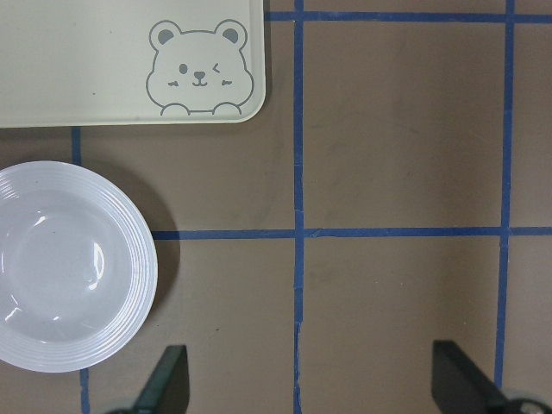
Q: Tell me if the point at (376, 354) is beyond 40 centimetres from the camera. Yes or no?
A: Yes
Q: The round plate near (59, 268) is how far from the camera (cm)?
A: 44.9
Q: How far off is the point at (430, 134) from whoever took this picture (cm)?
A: 45.6
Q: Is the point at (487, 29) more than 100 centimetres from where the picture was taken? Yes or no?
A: No
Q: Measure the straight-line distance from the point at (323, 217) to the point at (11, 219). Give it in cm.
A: 34.1
